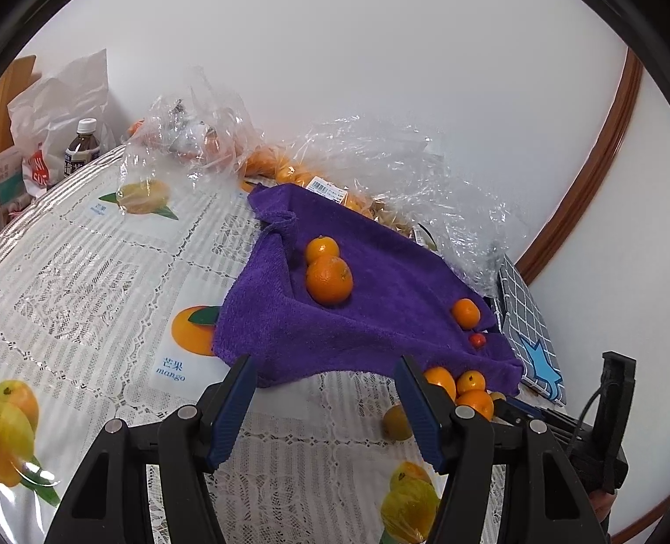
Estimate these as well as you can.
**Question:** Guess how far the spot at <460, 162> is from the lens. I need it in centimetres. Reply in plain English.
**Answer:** Around 50.8 cm.

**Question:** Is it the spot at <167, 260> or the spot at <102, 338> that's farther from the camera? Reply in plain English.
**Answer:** The more distant is the spot at <167, 260>.

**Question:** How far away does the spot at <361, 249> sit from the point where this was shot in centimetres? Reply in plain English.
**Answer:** I'd say 35.4 cm.

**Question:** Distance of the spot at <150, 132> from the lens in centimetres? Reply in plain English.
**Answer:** Its depth is about 20.8 cm.

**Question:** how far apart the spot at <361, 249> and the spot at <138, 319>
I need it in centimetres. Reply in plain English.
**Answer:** Close to 27.8 cm.

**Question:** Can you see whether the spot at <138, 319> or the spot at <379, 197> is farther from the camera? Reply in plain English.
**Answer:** Farther: the spot at <379, 197>

